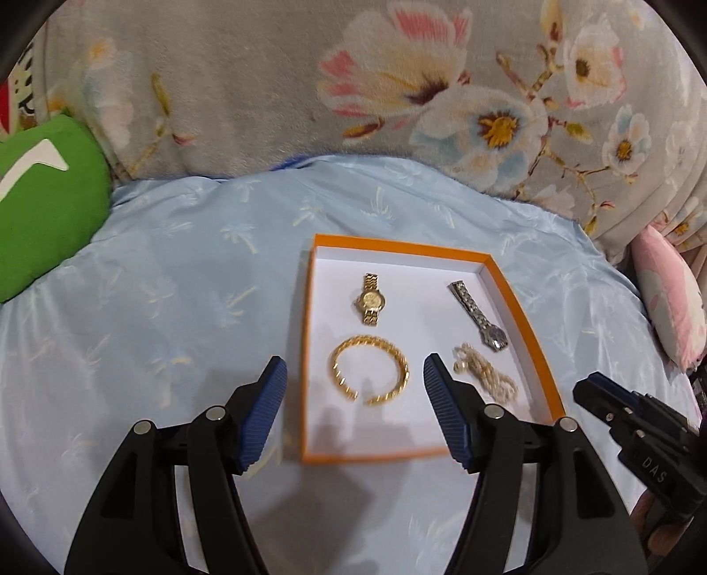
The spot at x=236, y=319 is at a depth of 21.1 centimeters.
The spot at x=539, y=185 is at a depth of 38.4 centimeters.
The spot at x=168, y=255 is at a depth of 23.2 centimeters.
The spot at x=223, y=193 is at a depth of 31.2 centimeters.
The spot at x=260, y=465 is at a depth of 13.6 centimeters.
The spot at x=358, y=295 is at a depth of 25.6 centimeters.
